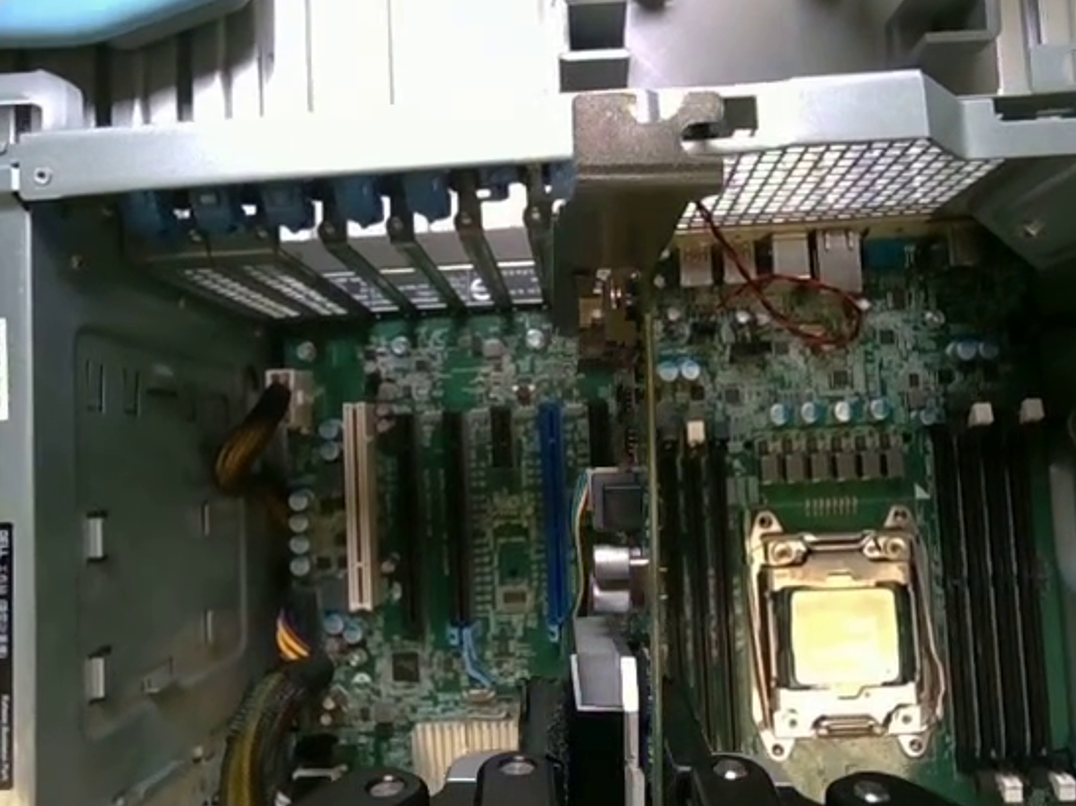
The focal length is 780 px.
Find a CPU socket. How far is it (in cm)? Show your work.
Pixel: (846, 661)
Edge pixels: (843, 532), (849, 733)
Apparent span = sqrt((849 - 843)^2 + (733 - 532)^2) = 201 px
Physical span ≈ 8.2 cm
Depth = focal length * physical span / apparent span = 780 * 8.2 / 201 = 31.8 cm
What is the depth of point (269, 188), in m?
0.215
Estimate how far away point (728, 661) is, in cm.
31.9
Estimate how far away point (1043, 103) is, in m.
0.197
